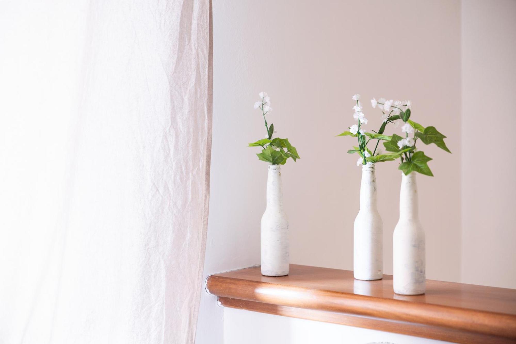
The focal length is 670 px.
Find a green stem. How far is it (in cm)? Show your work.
Position in the image: (264, 118)
Edges: (261, 97), (267, 138)
Size in the image = √((267 - 261)² + (138 - 97)²) = 41 px
Physical size ≈ 8.6 cm
Distance from the camera = focal length · physical size / size in the image = 670 · 8.6 / 41 = 140.5 cm
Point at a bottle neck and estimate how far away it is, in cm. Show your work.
Position in the image: (408, 197)
Edges: (408, 219), (409, 173)
Size in the image = √((409 - 408)² + (219 - 173)²) = 46 px
Physical size ≈ 8.4 cm
Distance from the camera = focal length · physical size / size in the image = 670 · 8.4 / 46 = 122.3 cm
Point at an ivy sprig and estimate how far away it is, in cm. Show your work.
Position in the image: (270, 144)
Edges: (259, 94), (281, 164)
Size in the image = √((281 - 259)² + (164 - 94)²) = 73 px
Physical size ≈ 15.6 cm
Distance from the camera = focal length · physical size / size in the image = 670 · 15.6 / 73 = 143.2 cm
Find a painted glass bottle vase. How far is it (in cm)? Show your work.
Position in the image: (409, 242)
Edges: (409, 174), (409, 294)
Size in the image = 294 - 174 = 120 px
Physical size ≈ 22.0 cm
Distance from the camera = focal length · physical size / size in the image = 670 · 22.0 / 120 = 122.8 cm
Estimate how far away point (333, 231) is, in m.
1.81
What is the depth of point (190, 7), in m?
1.26
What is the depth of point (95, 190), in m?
1.13
